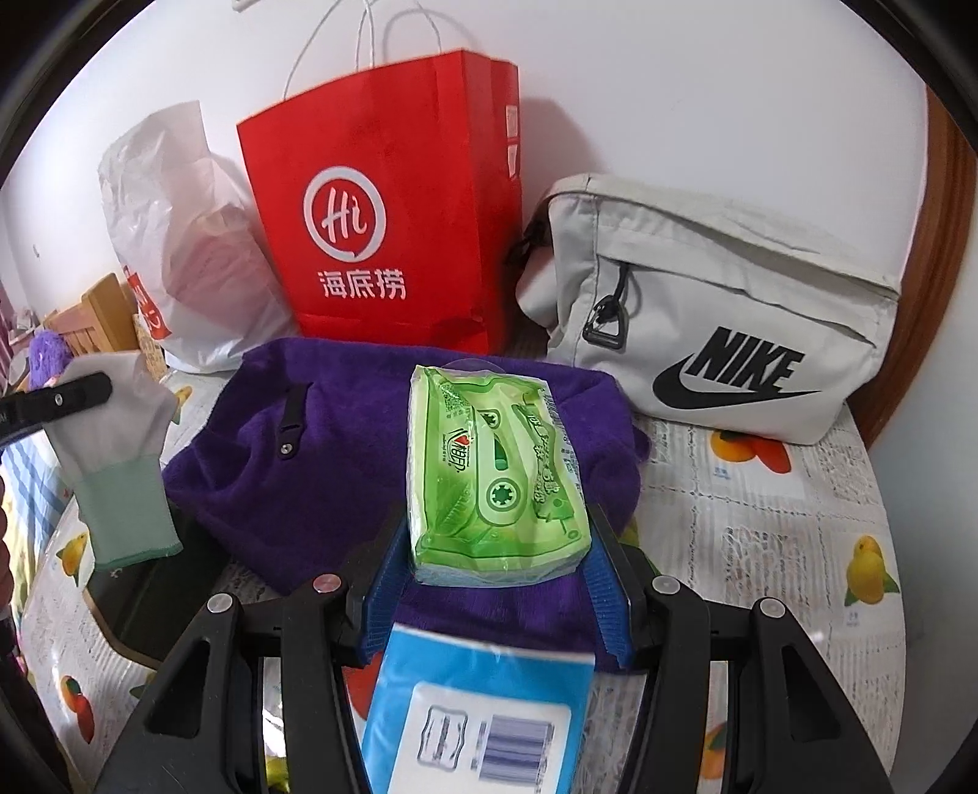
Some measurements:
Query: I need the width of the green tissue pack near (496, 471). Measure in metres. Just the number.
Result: 0.051
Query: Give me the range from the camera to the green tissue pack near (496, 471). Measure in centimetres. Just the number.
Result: 10.8
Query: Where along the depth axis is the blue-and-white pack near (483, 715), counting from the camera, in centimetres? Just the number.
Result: 11.2
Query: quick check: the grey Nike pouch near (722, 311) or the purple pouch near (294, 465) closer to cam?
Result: grey Nike pouch
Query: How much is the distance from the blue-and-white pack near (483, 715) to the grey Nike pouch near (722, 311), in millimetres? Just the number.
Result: 269
